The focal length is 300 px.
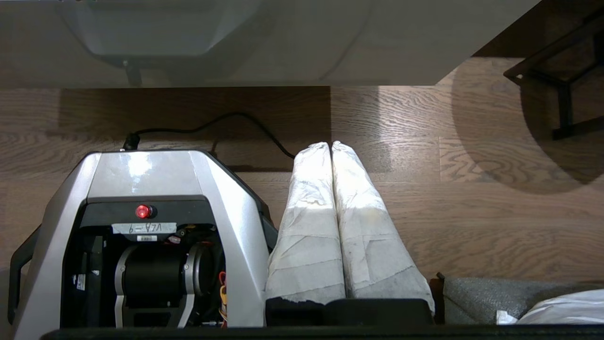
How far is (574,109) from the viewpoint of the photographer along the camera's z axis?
808 mm

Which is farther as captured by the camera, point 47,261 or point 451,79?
point 451,79

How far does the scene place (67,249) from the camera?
1.899 ft

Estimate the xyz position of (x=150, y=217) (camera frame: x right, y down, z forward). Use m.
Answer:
(-0.295, 0.089, 0.583)

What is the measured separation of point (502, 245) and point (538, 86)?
0.444 m

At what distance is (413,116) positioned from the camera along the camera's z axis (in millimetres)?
819

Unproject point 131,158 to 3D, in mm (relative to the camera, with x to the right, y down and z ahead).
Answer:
(-335, -26, 587)

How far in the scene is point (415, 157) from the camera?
81.0cm

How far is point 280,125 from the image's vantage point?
82.8cm

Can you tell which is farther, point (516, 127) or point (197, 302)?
point (516, 127)

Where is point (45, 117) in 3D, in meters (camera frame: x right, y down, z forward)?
(-0.731, -0.153, 0.848)

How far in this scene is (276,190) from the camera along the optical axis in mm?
816

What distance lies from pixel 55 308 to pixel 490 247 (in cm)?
98.5

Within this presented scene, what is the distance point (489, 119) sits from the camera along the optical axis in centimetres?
81.3

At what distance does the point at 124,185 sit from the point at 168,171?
0.297ft

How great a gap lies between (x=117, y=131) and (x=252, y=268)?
1.913 feet

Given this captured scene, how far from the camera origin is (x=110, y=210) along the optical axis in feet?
1.925

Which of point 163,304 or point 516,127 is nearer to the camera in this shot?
point 163,304

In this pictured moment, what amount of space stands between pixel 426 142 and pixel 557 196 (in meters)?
0.376

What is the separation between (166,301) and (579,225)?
1.033m

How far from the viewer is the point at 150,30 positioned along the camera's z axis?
1.191ft
